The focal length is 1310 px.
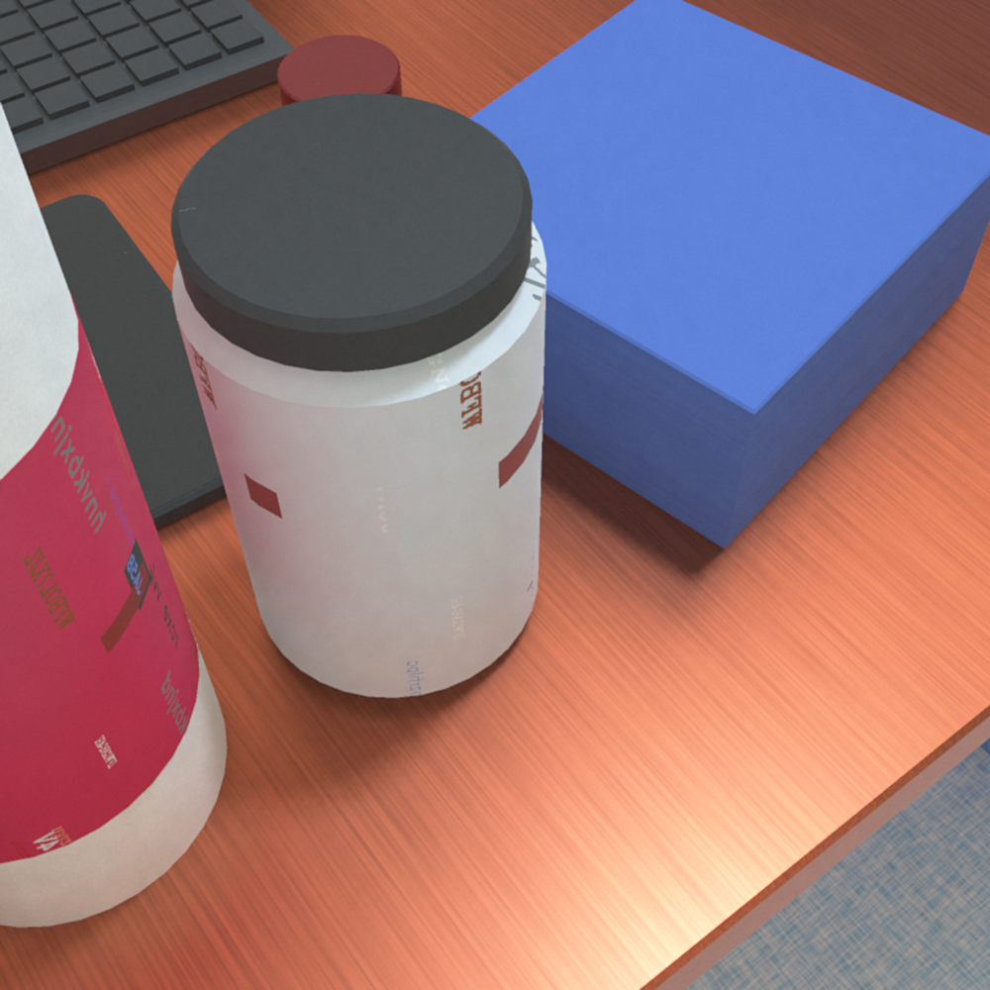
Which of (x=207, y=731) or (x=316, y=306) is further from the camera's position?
(x=207, y=731)

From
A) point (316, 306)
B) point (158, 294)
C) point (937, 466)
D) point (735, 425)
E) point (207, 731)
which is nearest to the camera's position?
point (316, 306)

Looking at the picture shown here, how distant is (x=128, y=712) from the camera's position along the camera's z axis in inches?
11.23

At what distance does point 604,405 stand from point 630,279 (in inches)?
1.50

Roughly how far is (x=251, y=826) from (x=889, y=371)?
0.253 meters

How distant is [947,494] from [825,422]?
1.74 inches

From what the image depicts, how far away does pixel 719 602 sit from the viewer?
385mm

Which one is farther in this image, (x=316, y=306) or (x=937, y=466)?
(x=937, y=466)

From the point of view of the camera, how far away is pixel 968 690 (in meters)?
0.366

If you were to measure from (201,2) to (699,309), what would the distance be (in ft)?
0.982

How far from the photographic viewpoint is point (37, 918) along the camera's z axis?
12.76 inches

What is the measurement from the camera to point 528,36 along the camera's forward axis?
56.2 centimetres

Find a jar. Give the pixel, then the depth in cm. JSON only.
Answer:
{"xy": [371, 381], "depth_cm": 26.5}

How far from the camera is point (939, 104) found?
0.530 m

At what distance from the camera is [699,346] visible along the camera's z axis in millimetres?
362

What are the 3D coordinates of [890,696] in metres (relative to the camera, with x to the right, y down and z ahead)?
(0.110, 0.056, 0.366)

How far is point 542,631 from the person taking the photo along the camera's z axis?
38.0 cm

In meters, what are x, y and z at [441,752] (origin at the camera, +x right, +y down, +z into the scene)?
(-0.015, 0.070, 0.357)
